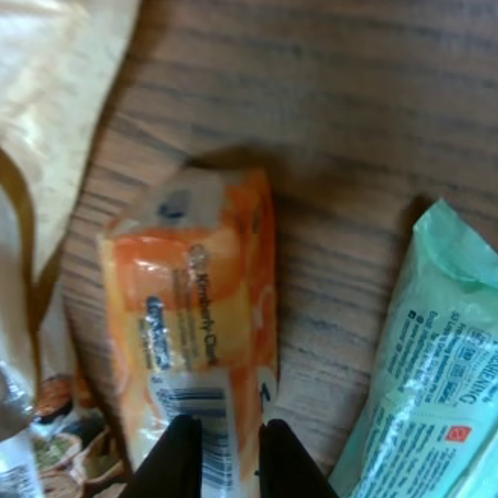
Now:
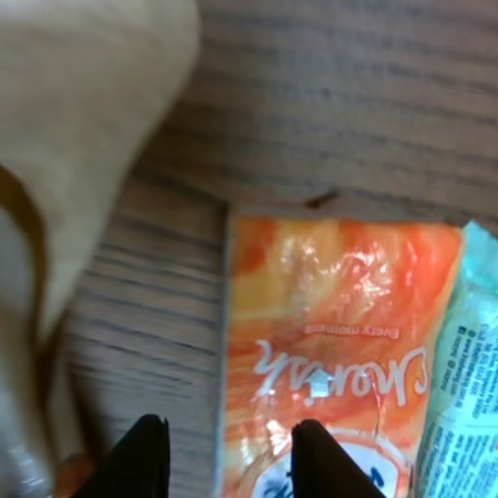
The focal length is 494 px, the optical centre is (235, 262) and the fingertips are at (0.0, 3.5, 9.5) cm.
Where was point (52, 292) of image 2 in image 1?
[41, 233]
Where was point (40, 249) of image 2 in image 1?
[21, 196]
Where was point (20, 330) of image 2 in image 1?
[13, 264]
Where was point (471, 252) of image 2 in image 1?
[435, 233]
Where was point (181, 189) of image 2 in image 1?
[154, 144]
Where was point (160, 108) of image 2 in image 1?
[112, 69]
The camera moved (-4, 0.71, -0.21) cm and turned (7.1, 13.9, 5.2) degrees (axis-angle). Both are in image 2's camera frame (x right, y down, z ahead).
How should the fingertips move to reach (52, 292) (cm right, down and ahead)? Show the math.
Same point in image 1: (41, 233)
Lens distortion: small
With the camera's turn undone = (41, 233) rotated by (-7.1, -13.9, -5.2) degrees = (-115, 321)
Parallax in x = -115 - 52 = -167 px
Pixels from centre = -115 - 235 = -350 px
Depth = (focal length * move right - pixels from centre * move ahead) / parallax = (494 * (-4) - (-350) * (-0.21)) / (-167) = (-1976 - 73.5) / (-167) = -2049.5 / (-167) = 12.3 cm
Right of the camera = (x - centre x) * depth / focal length = (52 - 235) * 12.3 / 494 = -4.6 cm
Down from the camera = (y - centre y) * depth / focal length = (292 - 262) * 12.3 / 494 = 0.7 cm
Offset = (right, down, depth) - fingertips = (-4.6, 0.7, 12.3) - (0.0, 3.5, 9.5) = (-4.6, -2.8, 2.8) cm
Between the fingers? no
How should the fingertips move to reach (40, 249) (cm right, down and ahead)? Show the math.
Same point in image 1: (21, 196)
Lens distortion: small
With the camera's turn undone = (21, 196) rotated by (-7.1, -13.9, -5.2) degrees = (-143, 281)
Parallax in x = -143 - 40 = -183 px
Pixels from centre = -143 - 235 = -378 px
Depth = (focal length * move right - pixels from centre * move ahead) / parallax = (494 * (-4) - (-378) * (-0.21)) / (-183) = (-1976 - 79.38) / (-183) = -2055.38 / (-183) = 11.2 cm
Right of the camera = (x - centre x) * depth / focal length = (40 - 235) * 11.2 / 494 = -4.4 cm
Down from the camera = (y - centre y) * depth / focal length = (249 - 262) * 11.2 / 494 = -0.3 cm
Offset = (right, down, depth) - fingertips = (-4.4, -0.3, 11.2) - (0.0, 3.5, 9.5) = (-4.4, -3.8, 1.7) cm
Between the fingers? no
